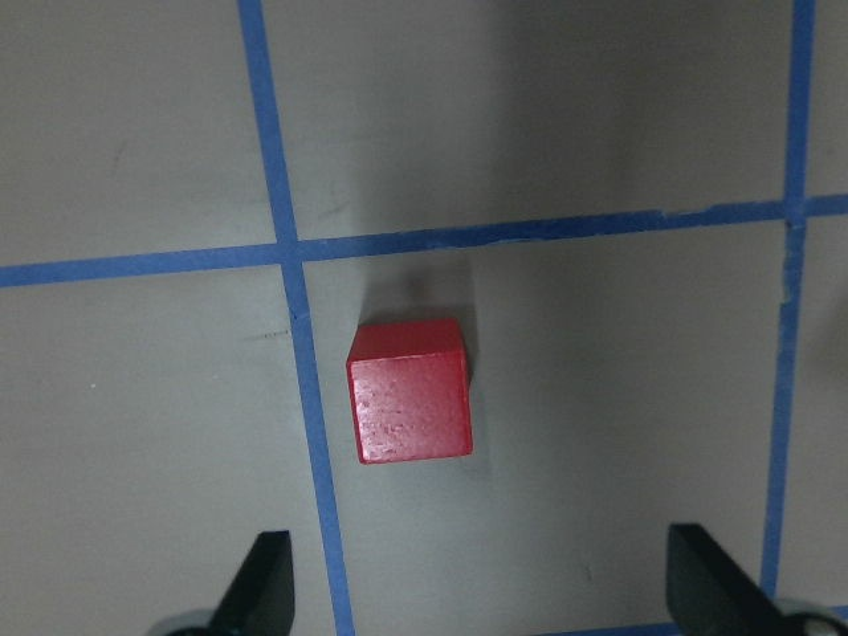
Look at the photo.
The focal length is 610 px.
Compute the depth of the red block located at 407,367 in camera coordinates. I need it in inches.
around 8.7 inches
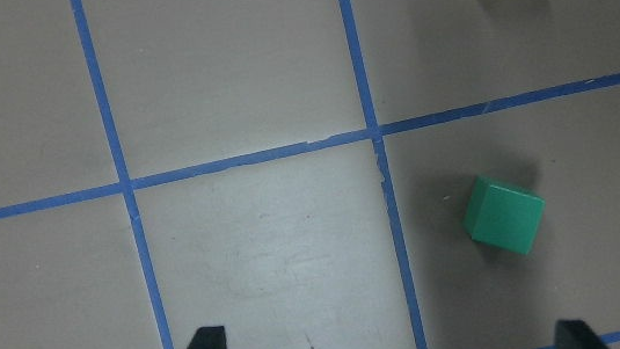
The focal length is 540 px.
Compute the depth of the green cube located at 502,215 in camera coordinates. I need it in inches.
around 17.8 inches
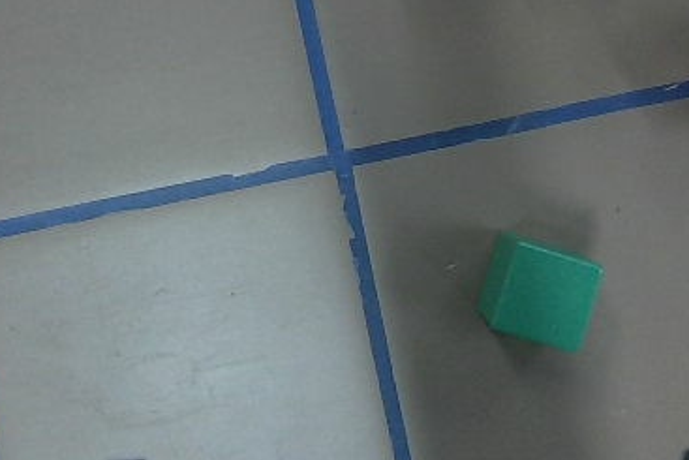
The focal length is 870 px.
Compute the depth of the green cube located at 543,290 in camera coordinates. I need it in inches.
around 18.3 inches
